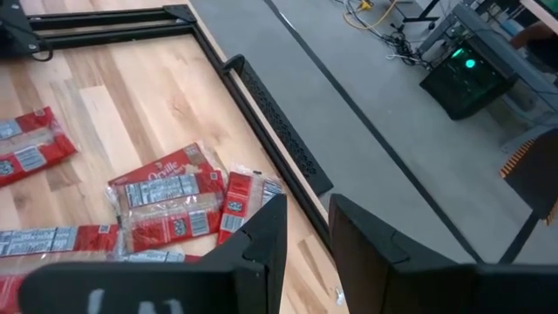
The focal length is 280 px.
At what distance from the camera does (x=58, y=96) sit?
1.630 feet

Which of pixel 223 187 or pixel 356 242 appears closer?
pixel 356 242

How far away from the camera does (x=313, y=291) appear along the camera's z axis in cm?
49.1

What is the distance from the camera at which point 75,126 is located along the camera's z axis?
481mm

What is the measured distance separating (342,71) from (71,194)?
229.2 cm

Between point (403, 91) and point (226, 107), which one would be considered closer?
point (226, 107)

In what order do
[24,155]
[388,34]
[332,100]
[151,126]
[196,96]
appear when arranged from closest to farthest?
[24,155] < [151,126] < [196,96] < [332,100] < [388,34]

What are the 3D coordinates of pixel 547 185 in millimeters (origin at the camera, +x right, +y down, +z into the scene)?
(2267, 226, 2355)

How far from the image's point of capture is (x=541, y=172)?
95.37 inches

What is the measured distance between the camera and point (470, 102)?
2380 mm

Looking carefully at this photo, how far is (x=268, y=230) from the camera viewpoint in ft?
0.240

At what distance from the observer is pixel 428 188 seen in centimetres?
199.6

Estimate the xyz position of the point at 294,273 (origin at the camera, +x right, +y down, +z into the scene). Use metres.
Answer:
(0.024, 0.202, 0.494)

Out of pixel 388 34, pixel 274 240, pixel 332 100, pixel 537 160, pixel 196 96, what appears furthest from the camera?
pixel 388 34

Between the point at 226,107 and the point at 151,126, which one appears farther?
the point at 226,107

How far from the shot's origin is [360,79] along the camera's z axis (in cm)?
242.4

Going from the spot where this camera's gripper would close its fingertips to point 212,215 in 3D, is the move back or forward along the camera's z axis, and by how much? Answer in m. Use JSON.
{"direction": "forward", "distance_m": 0.378}

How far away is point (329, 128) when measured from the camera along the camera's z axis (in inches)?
79.29

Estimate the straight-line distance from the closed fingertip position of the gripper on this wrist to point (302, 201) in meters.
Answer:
0.462

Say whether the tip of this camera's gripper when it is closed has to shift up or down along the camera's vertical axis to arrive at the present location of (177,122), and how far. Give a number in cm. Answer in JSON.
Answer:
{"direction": "up", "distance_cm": 9.0}

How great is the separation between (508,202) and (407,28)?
211.9 centimetres

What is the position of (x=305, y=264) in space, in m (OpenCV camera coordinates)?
(0.045, 0.193, 0.510)

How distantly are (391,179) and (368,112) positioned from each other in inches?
22.38

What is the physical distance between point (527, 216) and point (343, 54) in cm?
201.9

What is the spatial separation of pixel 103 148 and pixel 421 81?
2.888 metres

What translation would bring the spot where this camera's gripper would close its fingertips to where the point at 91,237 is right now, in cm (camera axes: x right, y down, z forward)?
(-28.0, 9.4, 28.6)

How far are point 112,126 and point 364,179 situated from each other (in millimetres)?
1640
